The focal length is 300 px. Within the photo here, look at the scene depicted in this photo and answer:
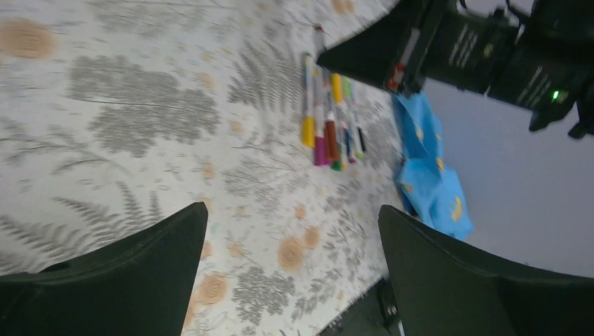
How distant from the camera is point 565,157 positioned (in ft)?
1.937

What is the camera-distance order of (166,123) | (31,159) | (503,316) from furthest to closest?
(166,123)
(31,159)
(503,316)

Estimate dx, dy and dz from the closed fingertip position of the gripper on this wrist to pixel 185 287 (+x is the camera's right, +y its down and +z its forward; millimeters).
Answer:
(-43, 28, -30)

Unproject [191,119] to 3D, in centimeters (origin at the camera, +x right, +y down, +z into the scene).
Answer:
(-10.7, -5.2, 29.9)

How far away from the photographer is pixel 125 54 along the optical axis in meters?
0.264

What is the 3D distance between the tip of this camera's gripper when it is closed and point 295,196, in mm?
233

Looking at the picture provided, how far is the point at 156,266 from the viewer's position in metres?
0.095

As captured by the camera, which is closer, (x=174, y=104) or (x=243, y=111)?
(x=174, y=104)

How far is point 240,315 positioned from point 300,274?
9.1cm

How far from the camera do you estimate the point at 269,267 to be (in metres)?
0.337

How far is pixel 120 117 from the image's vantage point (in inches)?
9.97

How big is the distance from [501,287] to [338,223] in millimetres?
379

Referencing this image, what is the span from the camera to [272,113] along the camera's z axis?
1.241 ft

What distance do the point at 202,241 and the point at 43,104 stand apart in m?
0.179

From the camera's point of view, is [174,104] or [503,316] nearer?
[503,316]

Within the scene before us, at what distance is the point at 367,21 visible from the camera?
23.47 inches

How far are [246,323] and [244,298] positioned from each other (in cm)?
2.5

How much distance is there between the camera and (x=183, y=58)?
30.3 cm

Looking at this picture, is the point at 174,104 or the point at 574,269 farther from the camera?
the point at 574,269

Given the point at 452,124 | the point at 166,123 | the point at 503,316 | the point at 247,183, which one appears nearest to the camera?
the point at 503,316

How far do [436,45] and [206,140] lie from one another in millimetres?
226

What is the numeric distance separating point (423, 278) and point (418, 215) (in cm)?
53.2

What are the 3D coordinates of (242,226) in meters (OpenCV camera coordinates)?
(-0.060, 0.059, 0.322)

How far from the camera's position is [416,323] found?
0.337ft

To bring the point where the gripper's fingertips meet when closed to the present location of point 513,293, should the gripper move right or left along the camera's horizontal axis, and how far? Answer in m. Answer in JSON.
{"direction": "right", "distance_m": 0.043}

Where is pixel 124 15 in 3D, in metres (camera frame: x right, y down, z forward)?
(-0.157, -0.141, 0.268)

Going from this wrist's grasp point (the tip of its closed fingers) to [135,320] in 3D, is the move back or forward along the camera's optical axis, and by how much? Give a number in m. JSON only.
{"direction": "back", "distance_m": 0.067}
